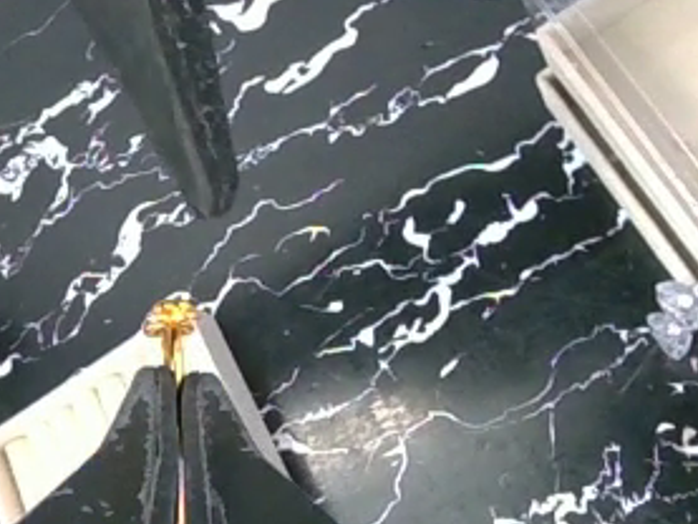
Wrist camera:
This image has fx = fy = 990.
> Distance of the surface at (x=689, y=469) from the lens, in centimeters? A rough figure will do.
Roughly 39 centimeters.
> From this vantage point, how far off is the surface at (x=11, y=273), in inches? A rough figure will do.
Roughly 21 inches.
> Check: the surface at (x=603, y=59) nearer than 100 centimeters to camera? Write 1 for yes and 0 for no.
1
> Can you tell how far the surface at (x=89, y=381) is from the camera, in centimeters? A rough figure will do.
Roughly 47 centimeters.
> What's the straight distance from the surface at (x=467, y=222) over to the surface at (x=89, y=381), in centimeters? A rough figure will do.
Roughly 19 centimeters.
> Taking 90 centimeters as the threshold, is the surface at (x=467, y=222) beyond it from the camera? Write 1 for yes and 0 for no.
0
